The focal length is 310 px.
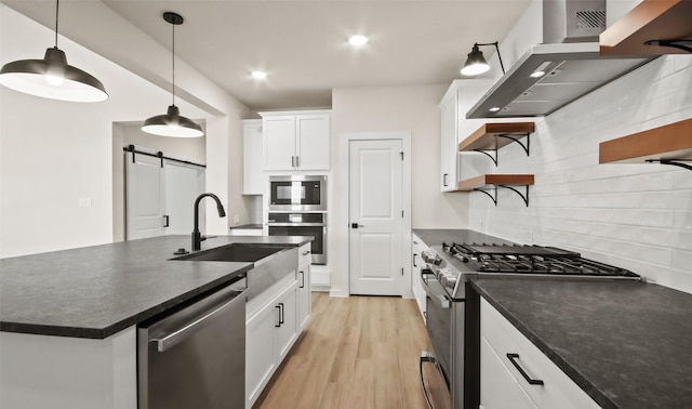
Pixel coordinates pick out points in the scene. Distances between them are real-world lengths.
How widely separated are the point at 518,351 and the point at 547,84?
1241 mm

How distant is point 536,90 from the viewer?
1.55m

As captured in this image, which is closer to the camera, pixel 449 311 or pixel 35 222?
pixel 449 311

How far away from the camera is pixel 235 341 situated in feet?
4.56

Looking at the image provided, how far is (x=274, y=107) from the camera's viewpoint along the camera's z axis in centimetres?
497

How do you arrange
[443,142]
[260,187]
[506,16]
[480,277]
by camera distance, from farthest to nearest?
[260,187]
[443,142]
[506,16]
[480,277]

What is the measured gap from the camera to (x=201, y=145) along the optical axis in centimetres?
554

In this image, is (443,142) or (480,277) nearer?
(480,277)

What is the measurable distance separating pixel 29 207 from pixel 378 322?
440 cm

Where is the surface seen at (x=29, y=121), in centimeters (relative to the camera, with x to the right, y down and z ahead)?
(-390, -102, 381)

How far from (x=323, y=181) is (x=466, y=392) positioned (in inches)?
122

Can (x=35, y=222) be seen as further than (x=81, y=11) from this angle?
Yes

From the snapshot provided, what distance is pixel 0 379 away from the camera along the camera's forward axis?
816 millimetres

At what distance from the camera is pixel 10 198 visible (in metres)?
3.64

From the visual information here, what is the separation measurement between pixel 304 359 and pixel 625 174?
230 cm

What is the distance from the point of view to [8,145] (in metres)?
3.64

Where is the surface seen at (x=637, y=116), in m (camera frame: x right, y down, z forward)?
(1.24, -0.37, 1.31)

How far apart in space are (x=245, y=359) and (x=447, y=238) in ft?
6.36

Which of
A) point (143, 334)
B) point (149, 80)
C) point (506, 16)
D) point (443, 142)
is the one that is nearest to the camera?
point (143, 334)

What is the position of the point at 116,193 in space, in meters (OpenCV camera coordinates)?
(-3.02, -0.15, 4.06)

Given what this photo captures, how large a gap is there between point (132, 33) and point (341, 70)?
1.98 metres

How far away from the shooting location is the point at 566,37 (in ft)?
4.80

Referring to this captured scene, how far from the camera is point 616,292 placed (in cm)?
111
